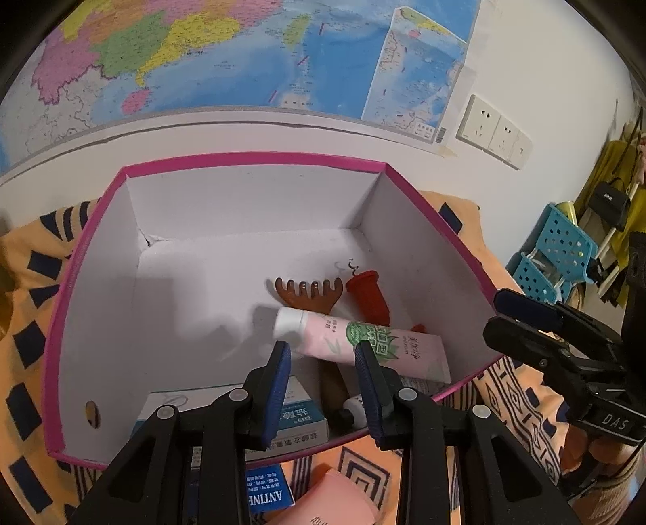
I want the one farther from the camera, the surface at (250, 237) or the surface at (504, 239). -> the surface at (504, 239)
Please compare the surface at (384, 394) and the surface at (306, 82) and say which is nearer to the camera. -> the surface at (384, 394)
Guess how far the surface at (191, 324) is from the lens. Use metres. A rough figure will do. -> 0.20 meters
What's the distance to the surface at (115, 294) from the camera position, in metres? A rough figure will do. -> 0.16 meters
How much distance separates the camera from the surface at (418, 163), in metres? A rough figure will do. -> 0.34 meters
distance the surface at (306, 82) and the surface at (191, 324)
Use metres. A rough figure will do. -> 0.28 meters
